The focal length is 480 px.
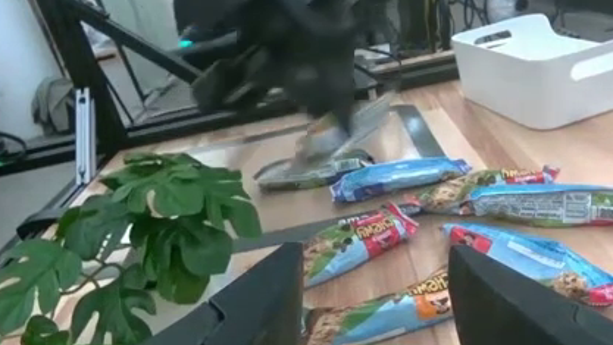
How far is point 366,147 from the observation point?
1.838 ft

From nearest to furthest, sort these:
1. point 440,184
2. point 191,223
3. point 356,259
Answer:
1. point 191,223
2. point 356,259
3. point 440,184

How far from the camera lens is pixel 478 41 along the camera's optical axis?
63.6 centimetres

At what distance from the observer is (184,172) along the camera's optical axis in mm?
269

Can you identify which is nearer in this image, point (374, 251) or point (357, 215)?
point (374, 251)

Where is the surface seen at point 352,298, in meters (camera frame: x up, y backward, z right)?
(-0.090, -0.338, 0.033)

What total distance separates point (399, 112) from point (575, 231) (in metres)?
0.330

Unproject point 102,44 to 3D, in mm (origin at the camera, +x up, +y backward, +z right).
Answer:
(190, -726, -302)

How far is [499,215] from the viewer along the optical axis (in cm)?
35.6

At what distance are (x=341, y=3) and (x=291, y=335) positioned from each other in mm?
275

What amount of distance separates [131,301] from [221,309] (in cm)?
21.0

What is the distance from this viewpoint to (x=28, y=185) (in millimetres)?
749

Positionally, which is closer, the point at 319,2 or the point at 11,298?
the point at 11,298

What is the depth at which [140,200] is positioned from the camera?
24.9 centimetres

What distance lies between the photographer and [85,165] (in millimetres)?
691

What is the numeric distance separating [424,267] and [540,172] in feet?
0.446

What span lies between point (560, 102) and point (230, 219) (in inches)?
15.12

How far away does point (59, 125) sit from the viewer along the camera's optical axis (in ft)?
13.308

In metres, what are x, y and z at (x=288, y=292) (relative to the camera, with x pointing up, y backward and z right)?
(-0.021, -0.084, -0.003)

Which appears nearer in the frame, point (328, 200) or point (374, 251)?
point (374, 251)

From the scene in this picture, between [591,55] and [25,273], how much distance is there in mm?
509

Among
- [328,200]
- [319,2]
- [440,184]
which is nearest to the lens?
[319,2]

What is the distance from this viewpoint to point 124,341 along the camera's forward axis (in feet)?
0.829
